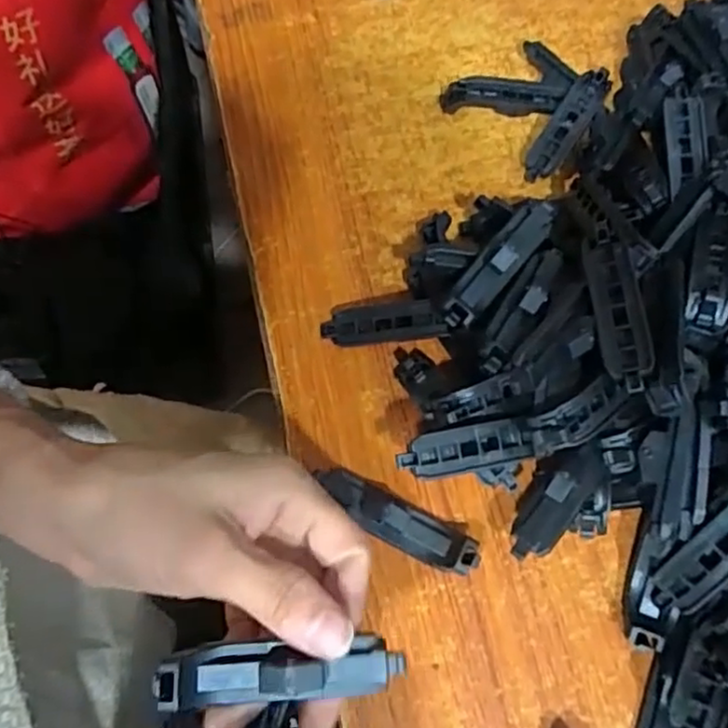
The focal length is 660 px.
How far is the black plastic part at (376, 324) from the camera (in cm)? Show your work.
Edge pixels: (319, 327), (440, 316)
True size ≈ 5.7 cm
Size in pixels = √((440 - 319)² + (327 - 316)²) = 121 px
Depth = focal length · true size / size in pixels = 660 · 5.7 / 121 = 31.1 cm
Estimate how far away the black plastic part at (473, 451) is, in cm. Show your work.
Edge pixels: (395, 462), (531, 436)
True size ≈ 5.6 cm
Size in pixels = √((531 - 395)² + (462 - 436)²) = 138 px
Depth = focal length · true size / size in pixels = 660 · 5.6 / 138 = 26.8 cm
